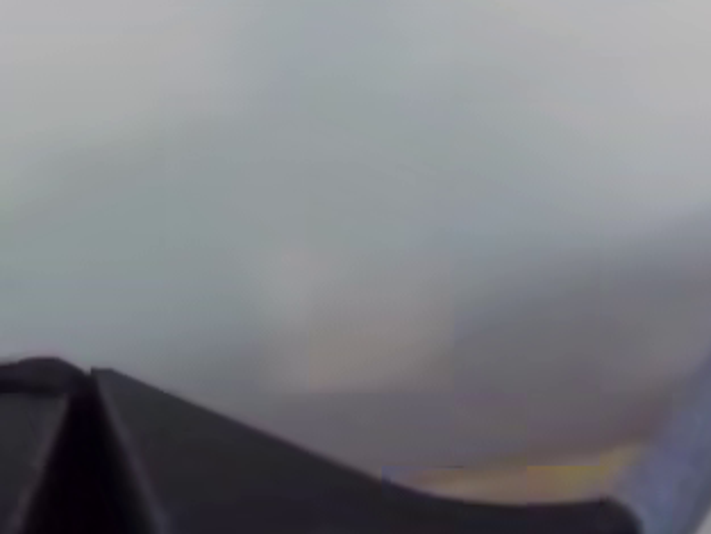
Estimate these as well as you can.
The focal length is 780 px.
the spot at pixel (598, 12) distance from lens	25.8 centimeters.
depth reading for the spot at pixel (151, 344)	33.8 centimeters.
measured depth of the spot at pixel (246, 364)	35.5 centimeters.
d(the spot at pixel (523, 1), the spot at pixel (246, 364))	20.0 centimeters.
